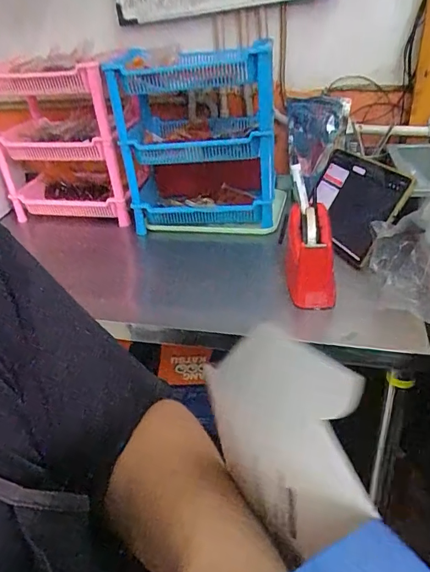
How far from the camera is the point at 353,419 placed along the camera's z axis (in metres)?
0.68

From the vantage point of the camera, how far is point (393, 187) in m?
0.77

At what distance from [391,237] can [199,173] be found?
0.52 metres

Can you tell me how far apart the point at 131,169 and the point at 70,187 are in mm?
299

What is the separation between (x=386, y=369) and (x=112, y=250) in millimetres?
690

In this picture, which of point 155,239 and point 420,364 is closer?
point 420,364

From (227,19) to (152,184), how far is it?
399 millimetres

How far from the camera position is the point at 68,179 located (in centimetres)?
115.8

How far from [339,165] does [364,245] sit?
0.24 m

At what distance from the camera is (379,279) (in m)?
0.77

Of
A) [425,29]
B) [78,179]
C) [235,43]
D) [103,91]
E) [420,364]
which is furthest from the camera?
[78,179]

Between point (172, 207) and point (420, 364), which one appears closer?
point (420, 364)

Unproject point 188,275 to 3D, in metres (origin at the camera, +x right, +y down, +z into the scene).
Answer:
(-0.060, -0.023, 1.014)

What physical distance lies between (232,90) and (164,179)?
26.9 centimetres

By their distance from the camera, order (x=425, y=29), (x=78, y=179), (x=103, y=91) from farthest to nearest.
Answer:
(x=78, y=179), (x=103, y=91), (x=425, y=29)

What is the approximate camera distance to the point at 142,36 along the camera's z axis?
3.241 ft

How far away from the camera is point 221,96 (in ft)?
3.52

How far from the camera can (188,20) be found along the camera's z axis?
0.96m

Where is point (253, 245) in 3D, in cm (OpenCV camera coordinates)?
(8.3, -8.8, 95.6)

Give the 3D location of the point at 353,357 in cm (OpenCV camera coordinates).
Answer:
(19.2, 9.9, 61.1)

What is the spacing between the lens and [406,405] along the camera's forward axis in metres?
0.62

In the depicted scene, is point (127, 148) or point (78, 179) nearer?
point (127, 148)

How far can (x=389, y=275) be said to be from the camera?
75.6 cm
